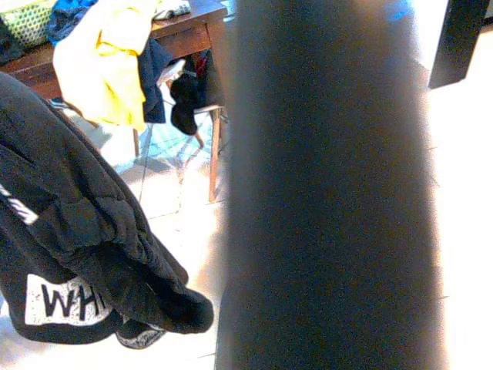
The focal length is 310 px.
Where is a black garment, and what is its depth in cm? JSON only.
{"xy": [155, 58], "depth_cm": 68.2}
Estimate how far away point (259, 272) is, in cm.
8.8
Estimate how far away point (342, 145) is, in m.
0.094
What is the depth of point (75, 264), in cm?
34.9
